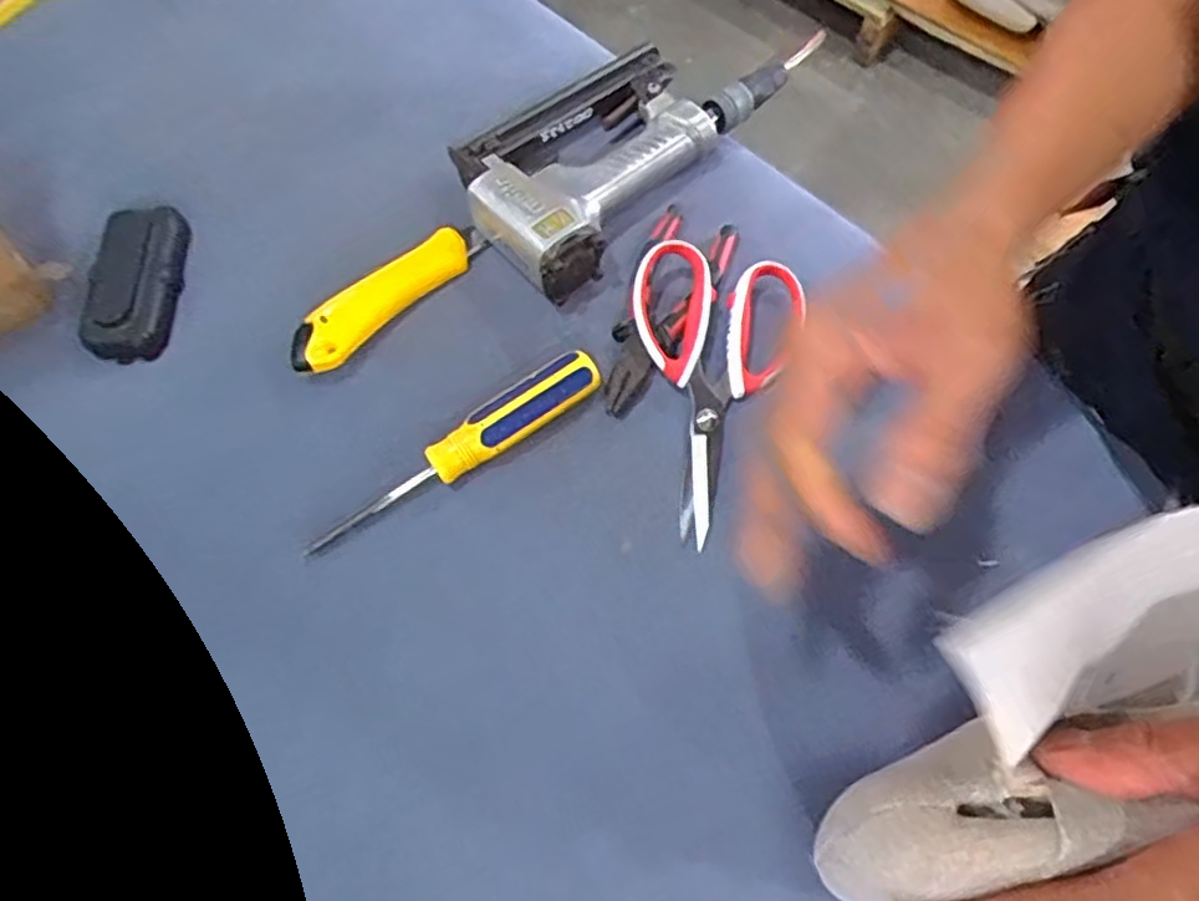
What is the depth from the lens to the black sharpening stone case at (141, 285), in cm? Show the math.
Opposite edges: (158, 205), (116, 363)
Physical size parallel to the image plane ~ 10.8 cm
Size in pixels = sqrt((158 - 116)**2 + (363 - 205)**2) = 163 px
Focal length ~ 770 px
Depth = focal length * physical size / size in pixels = 770 * 10.8 / 163 = 51.0 cm
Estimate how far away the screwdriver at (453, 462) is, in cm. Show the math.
Opposite edges: (306, 551), (596, 362)
Physical size parallel to the image plane ~ 20.5 cm
Size in pixels = sqrt((596 - 306)**2 + (551 - 362)**2) = 346 px
Depth = focal length * physical size / size in pixels = 770 * 20.5 / 346 = 45.6 cm
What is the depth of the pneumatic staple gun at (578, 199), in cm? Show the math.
Opposite edges: (799, 55), (556, 304)
Physical size parallel to the image plane ~ 24.0 cm
Size in pixels = sqrt((799 - 556)**2 + (304 - 55)**2) = 348 px
Depth = focal length * physical size / size in pixels = 770 * 24.0 / 348 = 53.1 cm
